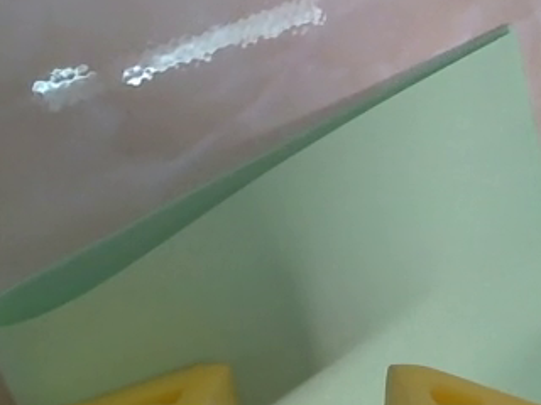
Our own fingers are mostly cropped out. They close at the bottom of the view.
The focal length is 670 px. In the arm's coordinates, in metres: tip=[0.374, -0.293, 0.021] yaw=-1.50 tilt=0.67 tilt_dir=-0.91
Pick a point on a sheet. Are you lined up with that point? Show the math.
Sheet: at (413, 216)
Going straight down, the gripper lands at: (283, 379)
Offset right in the image: about 0.025 m
Offset up in the image: about 0.022 m
Image right, in the arm's axes = (cos(yaw), sin(yaw)) = (cos(-1.50), sin(-1.50)) = (0.071, -0.997)
Image up, in the arm's axes = (-sin(yaw), cos(yaw)) = (0.997, 0.071)
Move = offset right * image right + offset up * image up = 0.025 * (0.071, -0.997) + 0.022 * (0.997, 0.071) = (0.024, -0.023) m
Goal = tip + move = (0.374, -0.293) + (0.024, -0.023) = (0.398, -0.316) m
Length of the move = sqrt(0.024^2 + (-0.023)^2) = 0.033 m
Lined up (within 0.02 m)? 0.033 >= 0.02, so no
